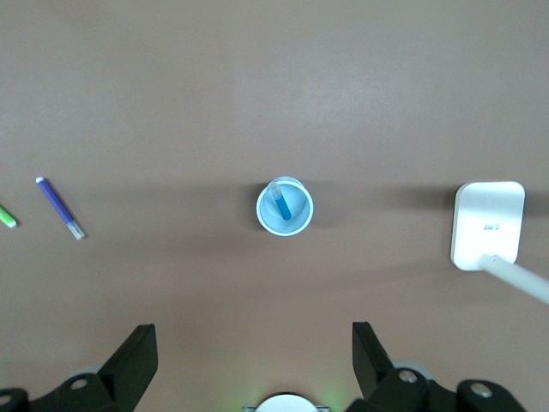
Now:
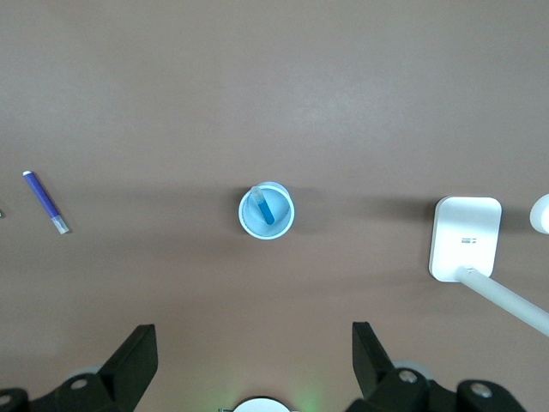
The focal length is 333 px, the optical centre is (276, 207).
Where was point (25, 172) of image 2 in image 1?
[38, 179]
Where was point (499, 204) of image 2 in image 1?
[523, 188]
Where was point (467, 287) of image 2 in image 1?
[491, 276]
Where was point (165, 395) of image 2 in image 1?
[189, 395]
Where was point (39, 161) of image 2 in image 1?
[51, 167]
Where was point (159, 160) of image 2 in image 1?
[171, 160]
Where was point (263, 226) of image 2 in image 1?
[281, 222]
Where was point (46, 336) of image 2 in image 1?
[68, 342]
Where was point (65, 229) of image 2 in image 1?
[81, 234]
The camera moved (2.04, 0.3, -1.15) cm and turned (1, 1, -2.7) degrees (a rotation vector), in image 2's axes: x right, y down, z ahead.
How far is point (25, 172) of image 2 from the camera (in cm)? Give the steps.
Same point in image 1: (38, 179)
Lens distortion: small
Without the rotation = (38, 179) rotated by (-1, -1, 2.7) degrees = (31, 173)
Parallax in x = 31 − 25 = 6 px, too small to triangulate
Estimated depth ≈ 62.0 cm
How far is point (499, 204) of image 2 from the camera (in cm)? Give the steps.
Same point in image 1: (523, 188)
Lens distortion: small
Without the rotation = (523, 188) rotated by (-1, -1, 2.7) degrees = (514, 205)
Parallax in x = 514 − 499 = 15 px
Pixels from centre = 514 − 276 = 238 px
Depth = (focal length × move right − pixels from centre × move ahead) / parallax = (333 × 2.04 − 238 × (-1.15)) / 15 = (679.32 − (-273.7)) / 15 = 953.02 / 15 = 63.5 cm
